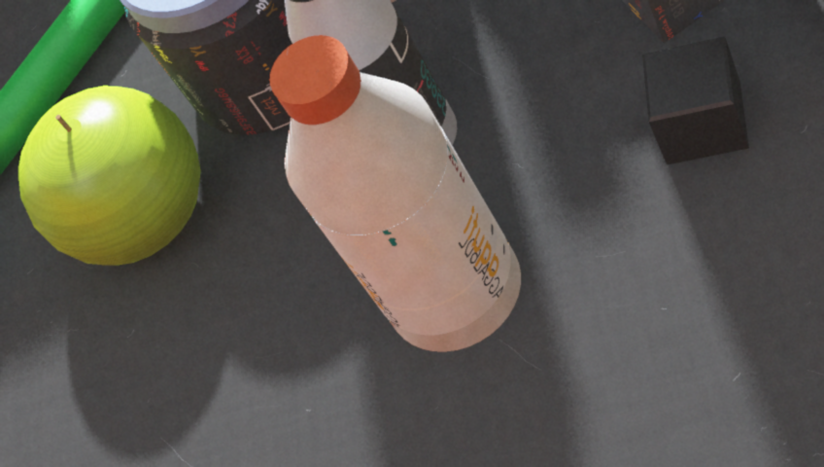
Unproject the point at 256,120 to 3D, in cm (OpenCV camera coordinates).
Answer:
(-7.2, -5.3, 82.0)

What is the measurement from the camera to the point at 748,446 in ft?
2.192

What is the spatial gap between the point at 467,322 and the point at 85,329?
0.195 meters

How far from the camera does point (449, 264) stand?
68.9 centimetres

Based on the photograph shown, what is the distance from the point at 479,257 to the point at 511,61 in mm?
138

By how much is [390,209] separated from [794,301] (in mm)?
168

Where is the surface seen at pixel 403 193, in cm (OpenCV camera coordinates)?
(-0.3, -1.5, 64.8)

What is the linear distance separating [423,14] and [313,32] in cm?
13.5

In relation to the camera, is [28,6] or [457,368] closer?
[457,368]

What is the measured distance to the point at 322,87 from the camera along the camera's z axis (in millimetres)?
620

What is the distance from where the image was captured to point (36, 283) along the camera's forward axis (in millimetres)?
836

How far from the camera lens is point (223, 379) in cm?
76.9

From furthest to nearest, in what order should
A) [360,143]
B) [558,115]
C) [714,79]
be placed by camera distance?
[558,115], [714,79], [360,143]

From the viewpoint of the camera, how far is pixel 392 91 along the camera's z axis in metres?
0.650

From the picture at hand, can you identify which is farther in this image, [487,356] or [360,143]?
[487,356]

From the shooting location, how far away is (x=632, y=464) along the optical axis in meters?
0.681

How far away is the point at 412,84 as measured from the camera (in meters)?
0.753
